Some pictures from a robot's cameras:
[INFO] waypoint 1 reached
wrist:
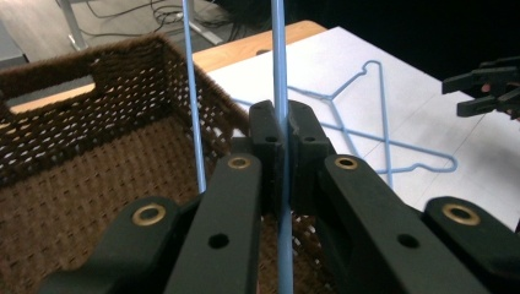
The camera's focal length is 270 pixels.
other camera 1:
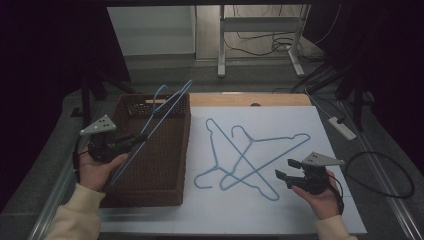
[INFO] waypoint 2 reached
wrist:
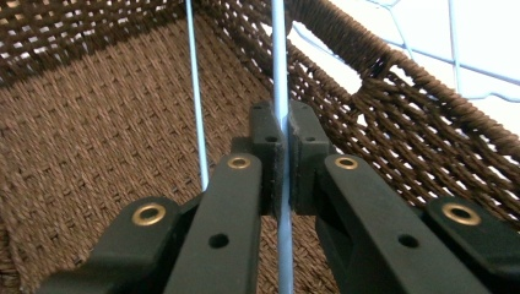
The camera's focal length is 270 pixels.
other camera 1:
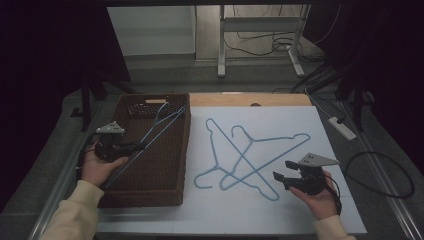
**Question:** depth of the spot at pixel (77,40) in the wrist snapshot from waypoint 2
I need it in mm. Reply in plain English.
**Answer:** 257mm or so.

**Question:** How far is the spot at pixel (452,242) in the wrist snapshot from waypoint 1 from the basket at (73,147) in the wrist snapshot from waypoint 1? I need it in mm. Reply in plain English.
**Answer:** They're about 386mm apart.

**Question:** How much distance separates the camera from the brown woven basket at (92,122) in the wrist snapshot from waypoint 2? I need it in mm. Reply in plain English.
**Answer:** Somewhere near 225mm.

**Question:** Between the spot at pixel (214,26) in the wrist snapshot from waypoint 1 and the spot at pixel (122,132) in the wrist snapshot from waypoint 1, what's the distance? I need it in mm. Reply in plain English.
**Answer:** Looks like 1883mm.

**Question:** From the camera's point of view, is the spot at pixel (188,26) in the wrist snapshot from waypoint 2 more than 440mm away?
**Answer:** nope

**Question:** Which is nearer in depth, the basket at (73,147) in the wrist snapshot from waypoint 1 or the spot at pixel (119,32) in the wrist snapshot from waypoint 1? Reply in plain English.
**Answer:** Closer: the basket at (73,147) in the wrist snapshot from waypoint 1

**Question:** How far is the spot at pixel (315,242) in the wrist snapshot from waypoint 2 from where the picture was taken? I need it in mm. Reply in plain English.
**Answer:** Looks like 211mm.

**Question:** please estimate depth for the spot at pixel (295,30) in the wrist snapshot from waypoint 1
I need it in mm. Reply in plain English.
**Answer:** Somewhere near 710mm.

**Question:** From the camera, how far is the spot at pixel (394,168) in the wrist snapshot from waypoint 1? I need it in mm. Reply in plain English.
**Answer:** Around 395mm.

